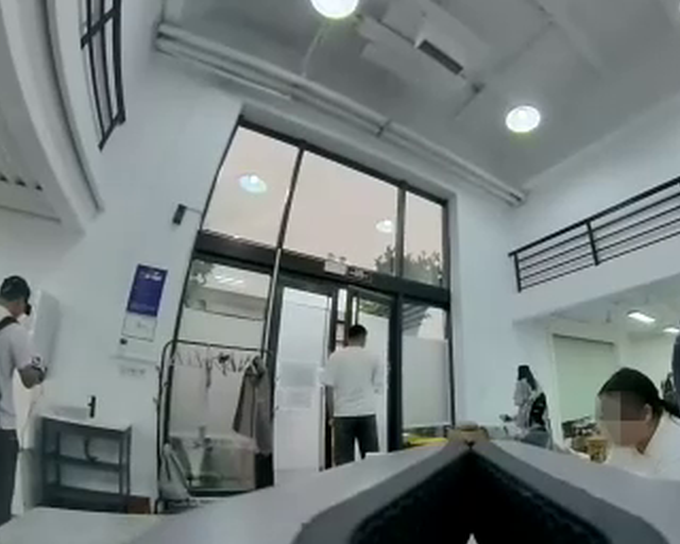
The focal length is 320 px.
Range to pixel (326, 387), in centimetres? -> 363.7 cm.
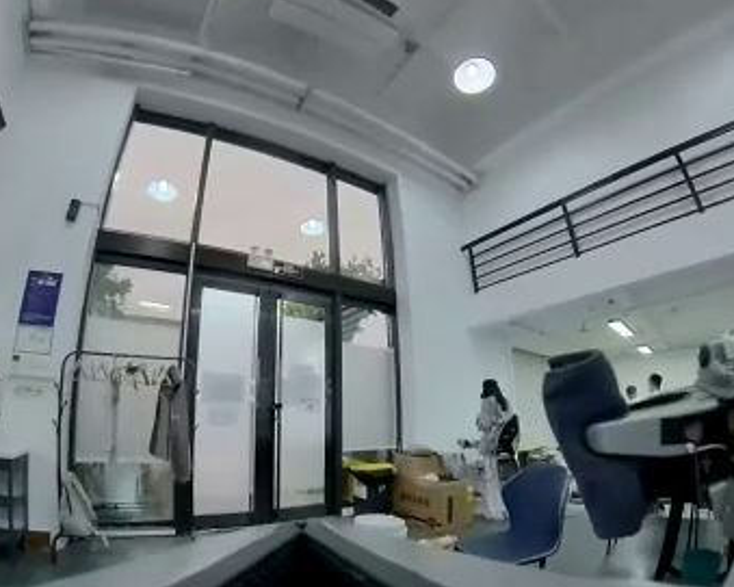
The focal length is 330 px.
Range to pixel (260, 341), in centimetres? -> 306.0 cm.
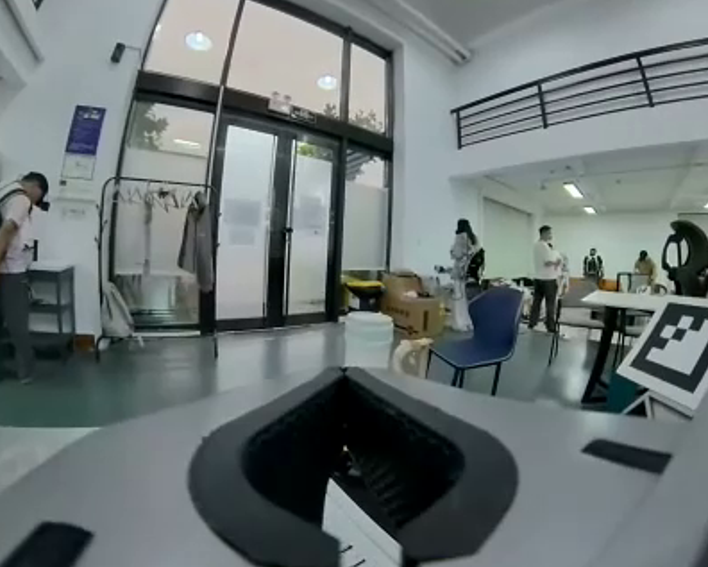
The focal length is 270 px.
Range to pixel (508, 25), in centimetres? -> 289.8 cm.
